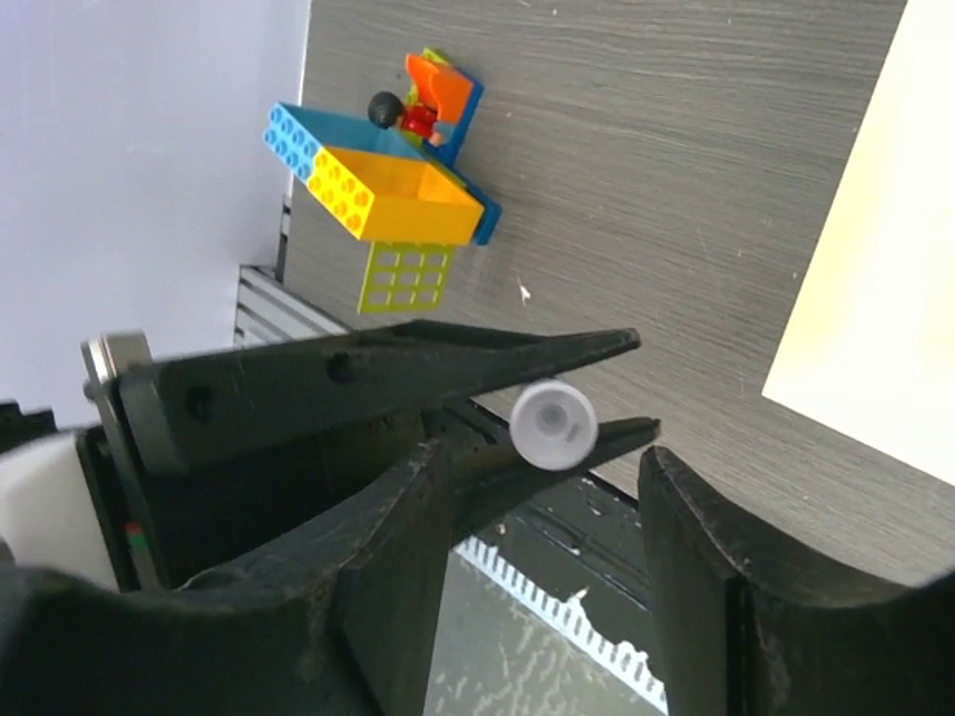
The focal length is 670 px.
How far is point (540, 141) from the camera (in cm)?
46.2
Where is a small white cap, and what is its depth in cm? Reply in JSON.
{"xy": [553, 418], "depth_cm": 16.0}
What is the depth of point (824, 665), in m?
0.051
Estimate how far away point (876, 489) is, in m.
0.352
